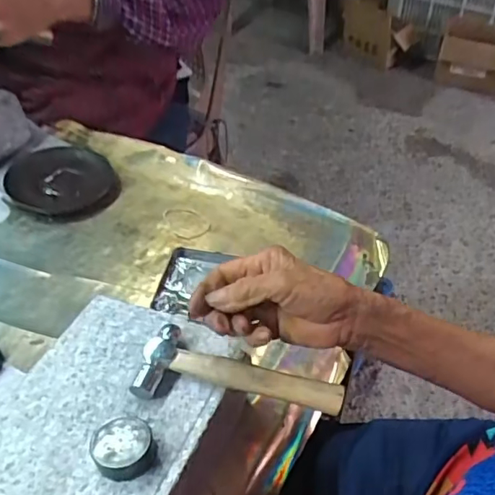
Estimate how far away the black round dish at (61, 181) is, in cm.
63.6
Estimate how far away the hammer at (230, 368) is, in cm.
39.2
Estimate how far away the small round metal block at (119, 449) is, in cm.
34.9
